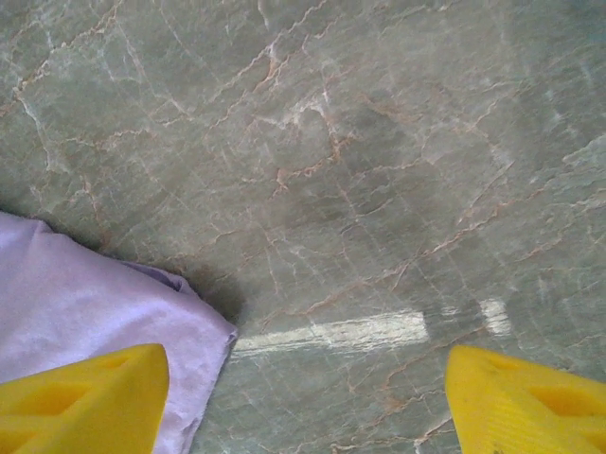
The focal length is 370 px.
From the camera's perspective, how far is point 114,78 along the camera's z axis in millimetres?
184

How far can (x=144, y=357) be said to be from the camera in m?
0.082

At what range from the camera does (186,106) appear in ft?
0.597

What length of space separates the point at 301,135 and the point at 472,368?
128 mm

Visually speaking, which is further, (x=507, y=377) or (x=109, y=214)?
(x=109, y=214)

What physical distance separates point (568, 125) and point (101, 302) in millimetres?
239

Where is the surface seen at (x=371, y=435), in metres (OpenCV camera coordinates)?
(0.037, 0.121, 0.211)

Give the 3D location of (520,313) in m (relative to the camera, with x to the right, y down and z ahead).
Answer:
(0.105, 0.044, 0.180)

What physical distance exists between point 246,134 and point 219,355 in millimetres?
111

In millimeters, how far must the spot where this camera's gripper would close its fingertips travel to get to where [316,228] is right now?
99

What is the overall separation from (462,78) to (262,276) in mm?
135

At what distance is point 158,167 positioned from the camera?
19.2 cm

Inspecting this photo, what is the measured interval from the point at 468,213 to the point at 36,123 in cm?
22.8

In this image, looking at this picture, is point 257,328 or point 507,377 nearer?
point 507,377

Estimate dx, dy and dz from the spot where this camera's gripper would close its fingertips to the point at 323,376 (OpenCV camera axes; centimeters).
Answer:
(0.9, 5.1, 11.3)

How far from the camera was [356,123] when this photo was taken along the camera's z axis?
17.1 centimetres

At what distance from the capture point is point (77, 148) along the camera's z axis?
7.74 inches

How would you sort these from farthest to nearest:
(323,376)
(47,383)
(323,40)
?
1. (323,376)
2. (323,40)
3. (47,383)

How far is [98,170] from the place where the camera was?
0.649 ft

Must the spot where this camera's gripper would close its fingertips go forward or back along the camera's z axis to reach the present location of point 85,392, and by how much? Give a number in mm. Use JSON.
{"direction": "back", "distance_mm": 25}

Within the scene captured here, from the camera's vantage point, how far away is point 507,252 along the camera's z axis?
0.174 meters

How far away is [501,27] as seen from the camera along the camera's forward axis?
15.3 centimetres

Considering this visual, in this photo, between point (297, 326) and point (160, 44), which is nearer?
point (160, 44)

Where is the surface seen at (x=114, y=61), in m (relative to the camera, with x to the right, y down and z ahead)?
(-0.096, -0.081, 0.182)

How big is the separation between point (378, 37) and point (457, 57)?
0.035 m

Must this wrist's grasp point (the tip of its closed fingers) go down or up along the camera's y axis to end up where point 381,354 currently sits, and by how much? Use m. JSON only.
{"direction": "down", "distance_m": 0.035}

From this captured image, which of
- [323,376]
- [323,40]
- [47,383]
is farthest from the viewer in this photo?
[323,376]
